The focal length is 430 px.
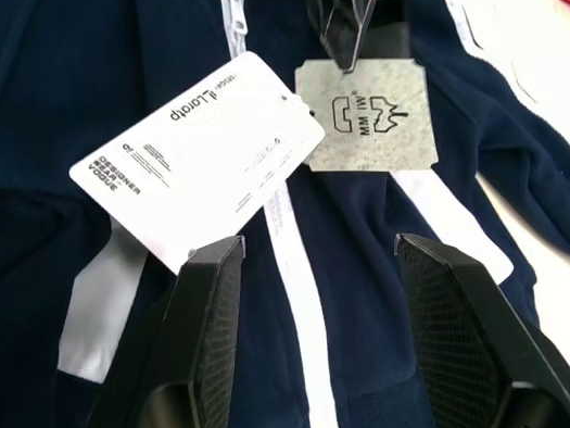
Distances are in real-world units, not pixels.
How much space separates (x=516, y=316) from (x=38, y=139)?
0.163 metres

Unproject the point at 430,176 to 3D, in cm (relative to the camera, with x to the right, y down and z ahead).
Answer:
(7.9, -2.0, 23.2)

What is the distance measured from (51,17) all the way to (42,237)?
10.2cm

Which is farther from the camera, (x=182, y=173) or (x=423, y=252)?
(x=182, y=173)

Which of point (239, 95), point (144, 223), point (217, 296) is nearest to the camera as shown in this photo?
point (217, 296)

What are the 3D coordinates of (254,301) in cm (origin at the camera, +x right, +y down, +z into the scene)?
(-1.3, 3.7, 18.1)

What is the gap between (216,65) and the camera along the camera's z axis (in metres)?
0.209

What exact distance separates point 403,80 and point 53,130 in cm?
17.3

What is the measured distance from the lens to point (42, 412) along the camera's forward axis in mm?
138

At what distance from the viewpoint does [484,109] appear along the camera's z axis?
0.272 meters

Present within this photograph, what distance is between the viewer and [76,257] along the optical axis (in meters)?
0.157

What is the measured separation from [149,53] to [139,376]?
0.574ft

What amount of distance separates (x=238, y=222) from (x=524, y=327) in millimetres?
123

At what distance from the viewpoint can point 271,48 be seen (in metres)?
0.238

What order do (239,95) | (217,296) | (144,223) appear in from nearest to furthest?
(217,296) < (144,223) < (239,95)

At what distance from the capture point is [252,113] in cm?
19.7

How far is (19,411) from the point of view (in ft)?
0.436

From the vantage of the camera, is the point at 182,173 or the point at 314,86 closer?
the point at 182,173

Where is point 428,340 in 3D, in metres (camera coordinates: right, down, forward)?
(0.029, 0.026, 0.086)

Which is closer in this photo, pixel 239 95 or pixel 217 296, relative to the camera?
pixel 217 296

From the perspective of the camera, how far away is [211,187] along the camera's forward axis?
0.172 metres

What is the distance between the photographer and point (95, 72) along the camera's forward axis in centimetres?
18.3
